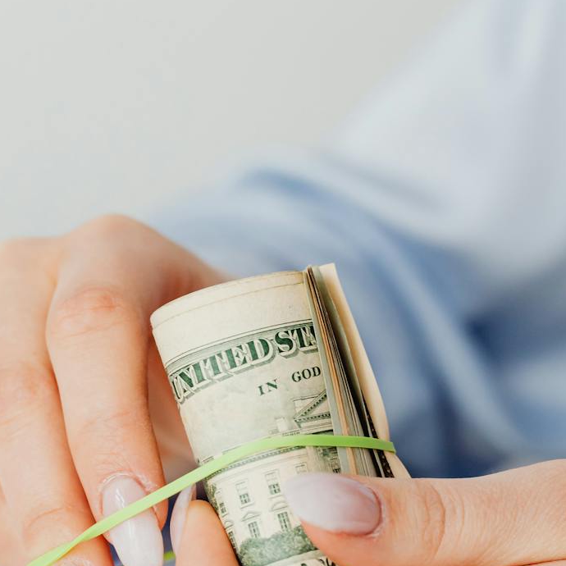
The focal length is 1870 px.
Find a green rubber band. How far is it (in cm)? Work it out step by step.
Location: (195, 477)
Edge pixels: (28, 565), (384, 440)
Apparent size = sqrt((384 - 28)^2 + (565 - 440)^2) = 377 px
Real size: about 7.2 cm
Distance = focal length * real size / apparent size = 1870 * 7.2 / 377 = 35.7 cm
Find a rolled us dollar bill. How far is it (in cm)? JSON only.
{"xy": [276, 394], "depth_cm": 35.3}
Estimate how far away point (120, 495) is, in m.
0.37
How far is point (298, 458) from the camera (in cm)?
35.3
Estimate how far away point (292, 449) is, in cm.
35.3
